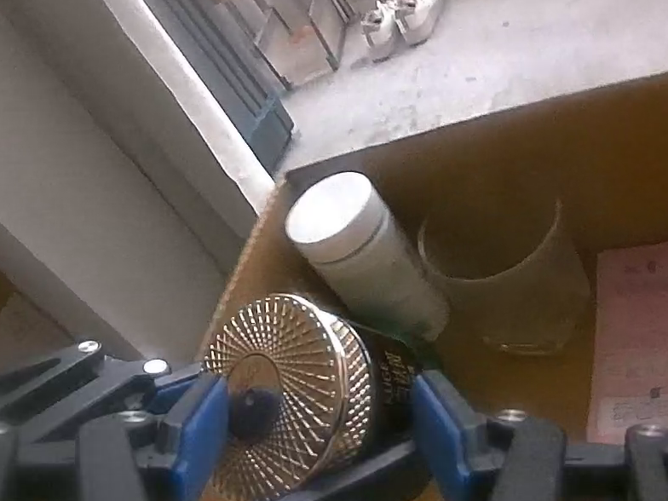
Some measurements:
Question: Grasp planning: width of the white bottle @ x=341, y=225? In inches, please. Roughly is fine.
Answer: About 2 in across.

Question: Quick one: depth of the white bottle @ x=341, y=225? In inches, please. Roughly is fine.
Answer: Its depth is about 13 in.

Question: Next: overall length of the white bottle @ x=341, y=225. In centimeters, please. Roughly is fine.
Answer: Probably 11 cm.

